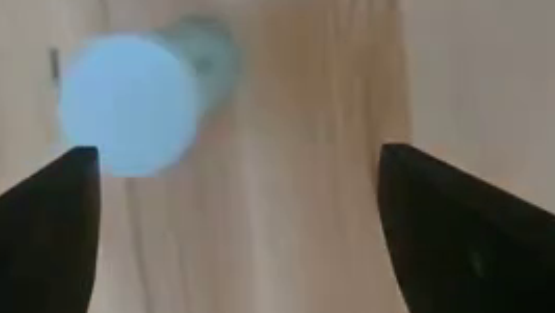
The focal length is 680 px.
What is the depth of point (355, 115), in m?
0.17
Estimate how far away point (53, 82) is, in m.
0.19
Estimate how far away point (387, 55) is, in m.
0.17
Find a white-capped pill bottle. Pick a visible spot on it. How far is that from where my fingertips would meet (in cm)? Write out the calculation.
Where the fingertips would meet: pixel (247, 177), depth ≈ 11.0 cm
White-capped pill bottle: pixel (130, 105), depth ≈ 11.6 cm
Ahead = object depth - fingertip depth = 11.6 - 11.0 = 0.6 cm
Right of the fingertips ≈ -1.9 cm
Down from the fingertips ≈ -1.1 cm
Straight-line distance = √(ahead² + right² + down²) = √(0.6² + (-1.9)² + (-1.1)²) = 2.3 cm
